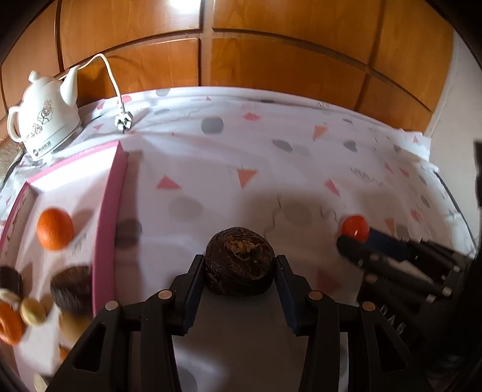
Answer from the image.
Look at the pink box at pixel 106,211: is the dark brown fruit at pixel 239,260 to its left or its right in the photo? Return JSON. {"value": "right"}
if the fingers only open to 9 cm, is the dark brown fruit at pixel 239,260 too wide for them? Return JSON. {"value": false}
